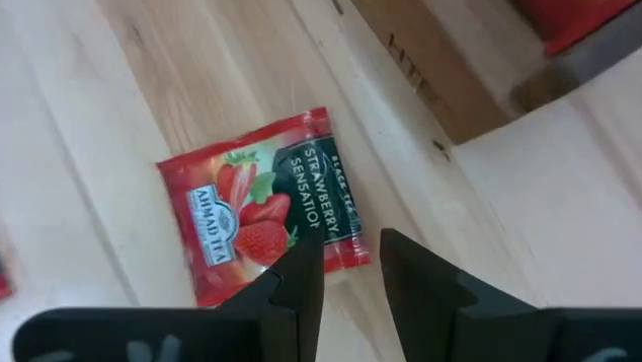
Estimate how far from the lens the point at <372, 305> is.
Around 13.4 cm.

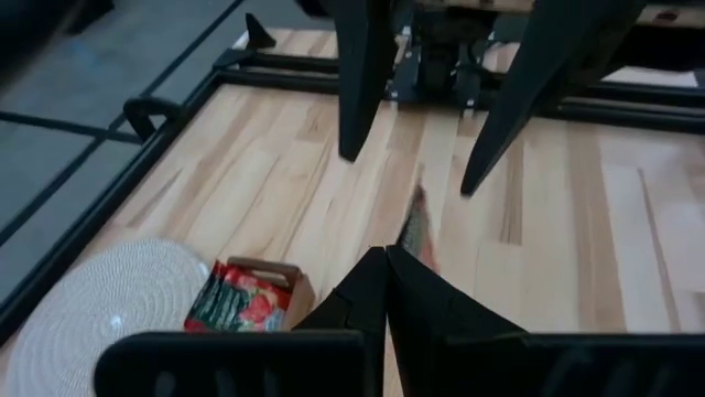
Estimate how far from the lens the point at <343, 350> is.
Around 3.5 cm.

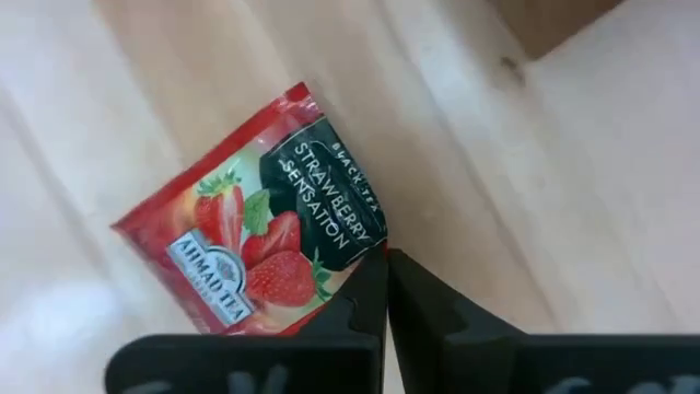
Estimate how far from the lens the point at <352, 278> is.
Around 8.3 cm.

